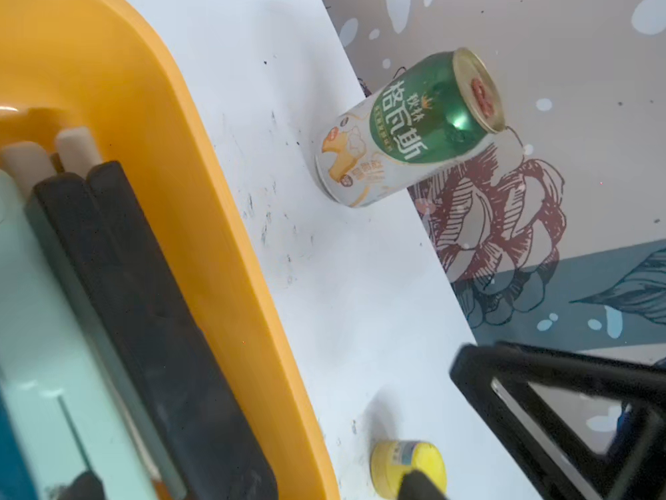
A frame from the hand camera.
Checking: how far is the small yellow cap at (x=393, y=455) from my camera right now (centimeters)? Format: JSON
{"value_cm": 29.7}
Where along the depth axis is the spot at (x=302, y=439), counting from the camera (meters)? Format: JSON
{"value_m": 0.172}
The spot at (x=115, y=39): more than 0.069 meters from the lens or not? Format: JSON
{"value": true}
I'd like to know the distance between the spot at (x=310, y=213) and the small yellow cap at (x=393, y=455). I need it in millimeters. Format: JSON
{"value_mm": 156}
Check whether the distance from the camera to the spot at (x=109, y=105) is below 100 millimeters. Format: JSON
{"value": false}
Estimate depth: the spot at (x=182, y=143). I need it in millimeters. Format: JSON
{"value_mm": 167}
